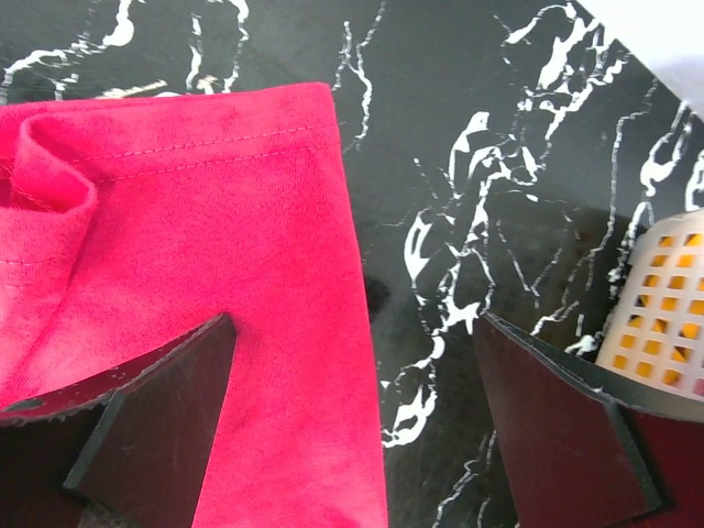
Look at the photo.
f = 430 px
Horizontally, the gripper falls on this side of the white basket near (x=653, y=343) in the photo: left
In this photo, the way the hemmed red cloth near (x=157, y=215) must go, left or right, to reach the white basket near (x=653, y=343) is right.
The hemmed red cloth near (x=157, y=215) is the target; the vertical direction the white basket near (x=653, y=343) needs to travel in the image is up.
